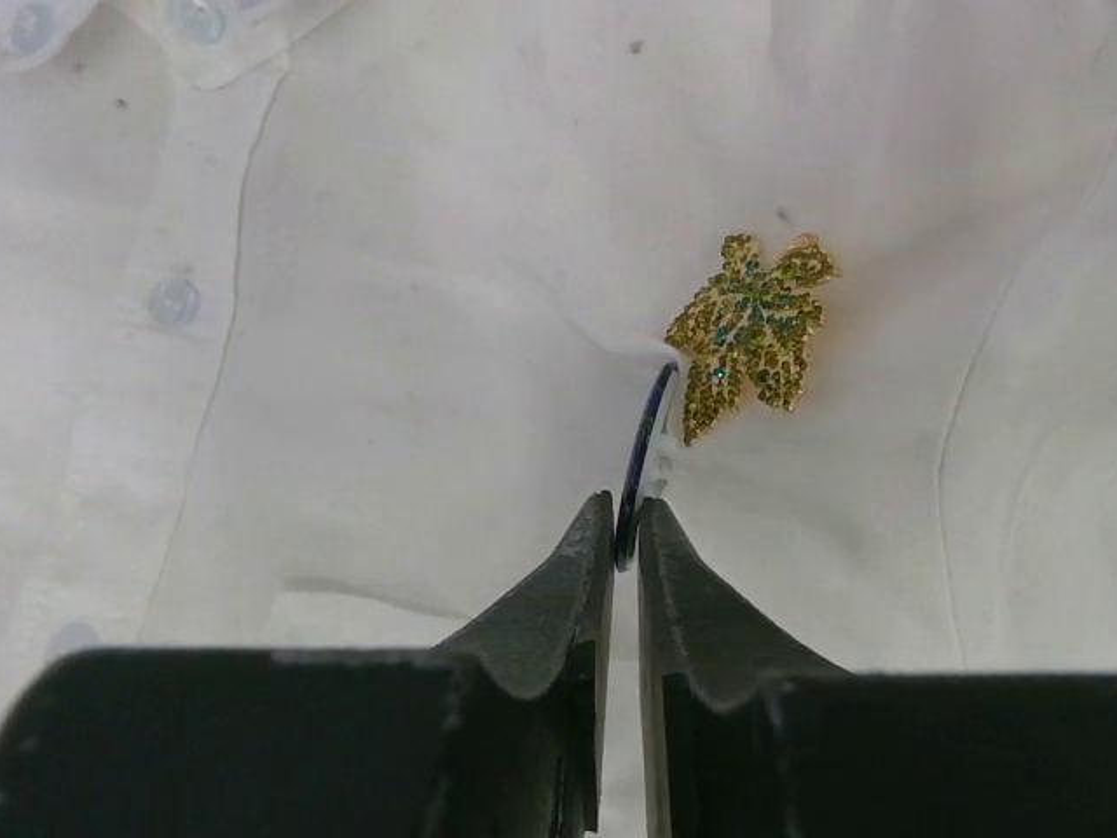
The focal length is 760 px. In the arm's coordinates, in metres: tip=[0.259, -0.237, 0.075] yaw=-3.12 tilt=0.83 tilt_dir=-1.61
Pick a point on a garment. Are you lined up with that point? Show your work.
Garment: pixel (404, 262)
Spot straight below the gripper: (618, 495)
Gap right in the image ≈ -0.051 m
Gap up in the image ≈ 0.053 m
Image right, in the arm's axes = (cos(yaw), sin(yaw)) = (cos(-3.12), sin(-3.12)) = (-1.000, -0.022)
Image up, in the arm's axes = (-sin(yaw), cos(yaw)) = (0.022, -1.000)
Move = gap right × image right + gap up × image up = -0.051 × (-1.000, -0.022) + 0.053 × (0.022, -1.000) = (0.052, -0.052) m
New position = tip + move = (0.259, -0.237) + (0.052, -0.052) = (0.311, -0.289) m
Distance to move = √(0.052² + (-0.052)²) = 0.074 m
Lined up (within 0.02 m)? 0.074 ≥ 0.02, so no
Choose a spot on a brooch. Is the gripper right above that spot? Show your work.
Brooch: pixel (749, 332)
Spot straight below the gripper: (618, 495)
Gap right in the image ≈ 0.029 m
Gap up in the image ≈ 0.037 m
Image right, in the arm's axes = (cos(yaw), sin(yaw)) = (cos(-3.12), sin(-3.12)) = (-1.000, -0.022)
Image up, in the arm's axes = (-sin(yaw), cos(yaw)) = (0.022, -1.000)
Move = gap right × image right + gap up × image up = 0.029 × (-1.000, -0.022) + 0.037 × (0.022, -1.000) = (-0.028, -0.038) m
New position = tip + move = (0.259, -0.237) + (-0.028, -0.038) = (0.231, -0.275) m
Distance to move = √((-0.028)² + (-0.038)²) = 0.047 m
Lined up (within 0.02 m)? 0.047 ≥ 0.02, so no
